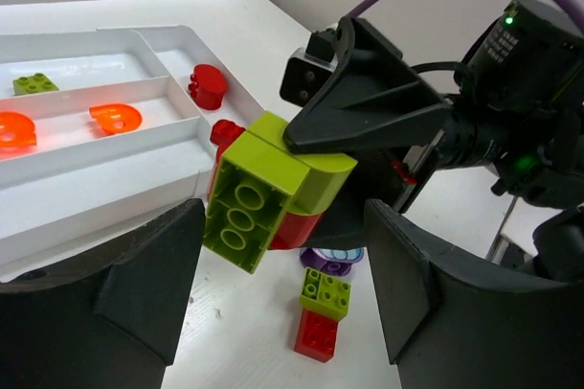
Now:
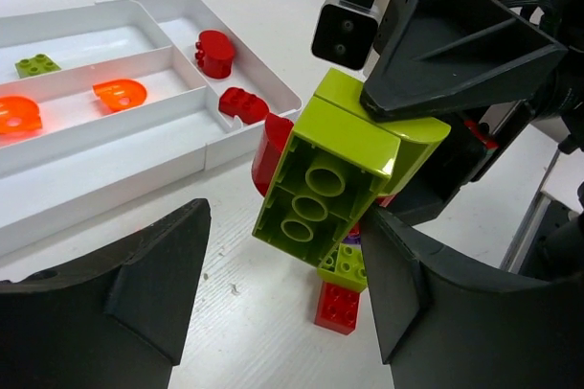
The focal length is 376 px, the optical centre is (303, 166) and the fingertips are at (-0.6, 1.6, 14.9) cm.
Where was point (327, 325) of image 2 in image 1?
[307, 352]
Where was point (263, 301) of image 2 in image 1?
[246, 326]
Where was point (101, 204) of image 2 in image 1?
[93, 224]
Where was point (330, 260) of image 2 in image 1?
[312, 288]
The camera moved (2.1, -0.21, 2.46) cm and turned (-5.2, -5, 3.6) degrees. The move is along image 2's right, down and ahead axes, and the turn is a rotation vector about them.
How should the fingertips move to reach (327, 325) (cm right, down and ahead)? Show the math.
Match in image 1: (307, 352)
Lens distortion: small
Corrected for the turn = (307, 352) rotated by (5.2, 5, -3.6) degrees = (349, 311)
Disparity in x = 349 - 327 = 22 px
Pixels from centre = 349 - 303 = 46 px
Depth = (focal length * move right - pixels from centre * move ahead) / disparity = (376 * 2.1 - 46 * 2.46) / 22 = (789.6 - 113.16) / 22 = 676.44 / 22 = 30.7 cm
Right of the camera = (x - centre x) * depth / focal length = (327 - 303) * 30.7 / 376 = 2.0 cm
Down from the camera = (y - centre y) * depth / focal length = (325 - 166) * 30.7 / 376 = 13.0 cm
Offset = (right, down, depth) - fingertips = (2.0, 13.0, 30.7) - (-0.6, 1.6, 14.9) = (2.6, 11.4, 15.8) cm
Would the fingertips close on that exact spot? no
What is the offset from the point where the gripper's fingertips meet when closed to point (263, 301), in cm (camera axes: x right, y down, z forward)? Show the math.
Match in image 1: (246, 326)
Lens distortion: small
Corrected for the turn = (246, 326) rotated by (5.2, 5, -3.6) degrees = (289, 288)
Disparity in x = 289 - 263 = 26 px
Pixels from centre = 289 - 303 = -14 px
Depth = (focal length * move right - pixels from centre * move ahead) / disparity = (376 * 2.1 - (-14) * 2.46) / 26 = (789.6 - (-34.44)) / 26 = 824.04 / 26 = 31.7 cm
Right of the camera = (x - centre x) * depth / focal length = (263 - 303) * 31.7 / 376 = -3.4 cm
Down from the camera = (y - centre y) * depth / focal length = (301 - 166) * 31.7 / 376 = 11.4 cm
Offset = (right, down, depth) - fingertips = (-3.4, 11.4, 31.7) - (-0.6, 1.6, 14.9) = (-2.8, 9.8, 16.8) cm
Would the fingertips close on that exact spot? no
